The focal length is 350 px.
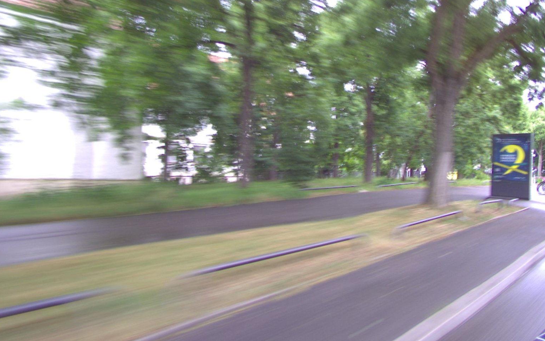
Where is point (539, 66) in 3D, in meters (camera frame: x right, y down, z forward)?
(9.14, -3.44, 12.23)

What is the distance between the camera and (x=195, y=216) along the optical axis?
7740 mm

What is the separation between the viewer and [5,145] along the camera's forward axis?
56.8 feet

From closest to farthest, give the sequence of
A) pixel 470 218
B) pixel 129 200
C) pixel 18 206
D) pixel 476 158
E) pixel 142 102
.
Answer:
pixel 18 206
pixel 470 218
pixel 129 200
pixel 142 102
pixel 476 158

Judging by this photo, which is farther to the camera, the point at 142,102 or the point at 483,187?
the point at 483,187

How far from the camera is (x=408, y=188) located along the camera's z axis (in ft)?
52.6

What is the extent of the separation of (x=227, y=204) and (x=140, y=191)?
2.28m

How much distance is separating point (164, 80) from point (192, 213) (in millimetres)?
3840

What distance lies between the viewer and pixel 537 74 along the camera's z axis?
12882mm

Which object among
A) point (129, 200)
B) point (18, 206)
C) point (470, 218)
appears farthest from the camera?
point (129, 200)

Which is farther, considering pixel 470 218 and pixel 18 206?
pixel 470 218

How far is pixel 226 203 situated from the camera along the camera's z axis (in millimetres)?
9771

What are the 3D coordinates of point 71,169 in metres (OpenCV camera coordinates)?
(-11.06, -0.09, 19.18)

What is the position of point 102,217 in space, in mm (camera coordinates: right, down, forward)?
(-3669, 961, 7550)

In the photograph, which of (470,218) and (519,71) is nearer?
(470,218)

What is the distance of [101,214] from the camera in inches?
300

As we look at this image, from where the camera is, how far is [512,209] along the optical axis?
33.8ft

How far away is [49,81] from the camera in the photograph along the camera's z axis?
9.00 m

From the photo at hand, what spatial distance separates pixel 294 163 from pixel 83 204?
25.5ft

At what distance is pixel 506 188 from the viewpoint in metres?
14.7

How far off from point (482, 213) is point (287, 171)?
6.74 metres

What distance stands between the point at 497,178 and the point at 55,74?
1616 cm

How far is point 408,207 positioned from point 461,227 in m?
1.53
